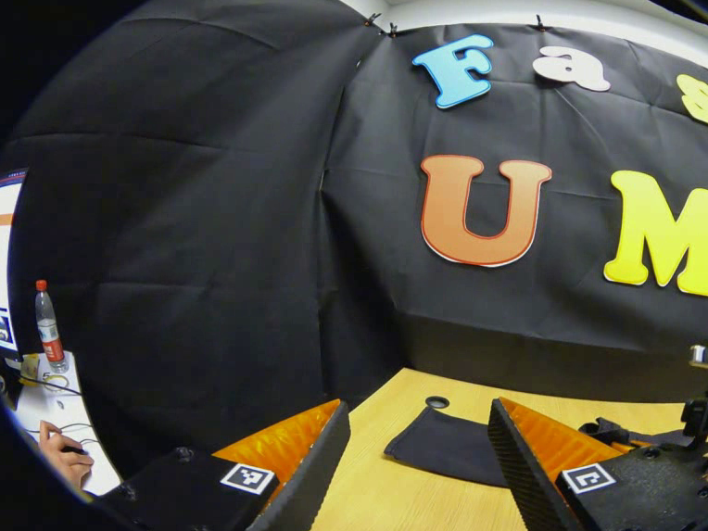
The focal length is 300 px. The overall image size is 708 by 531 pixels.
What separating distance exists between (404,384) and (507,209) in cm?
51.4

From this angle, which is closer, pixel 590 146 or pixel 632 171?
pixel 632 171

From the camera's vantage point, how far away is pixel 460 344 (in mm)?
633

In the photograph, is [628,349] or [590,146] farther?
[590,146]

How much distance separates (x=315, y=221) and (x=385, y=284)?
27.9 centimetres

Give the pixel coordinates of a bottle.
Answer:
[47,326]

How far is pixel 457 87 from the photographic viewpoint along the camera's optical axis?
2.161 feet

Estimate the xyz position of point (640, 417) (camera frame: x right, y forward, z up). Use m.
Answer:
(0.613, 0.336, -0.389)

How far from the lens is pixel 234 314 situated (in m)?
0.68

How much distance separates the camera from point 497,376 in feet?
1.95

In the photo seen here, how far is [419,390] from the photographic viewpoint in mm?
594

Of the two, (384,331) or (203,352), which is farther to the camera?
(384,331)

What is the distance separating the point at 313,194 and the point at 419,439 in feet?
2.35

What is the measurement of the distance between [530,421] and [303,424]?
0.10 metres

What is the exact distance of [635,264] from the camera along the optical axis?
41.9cm

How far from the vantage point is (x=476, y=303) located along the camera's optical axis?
60.9cm

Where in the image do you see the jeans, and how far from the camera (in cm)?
(446, 447), 36.8 cm

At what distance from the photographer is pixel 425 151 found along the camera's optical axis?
0.70 metres

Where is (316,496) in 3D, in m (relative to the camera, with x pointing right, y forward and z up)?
(-0.022, 0.079, -0.095)
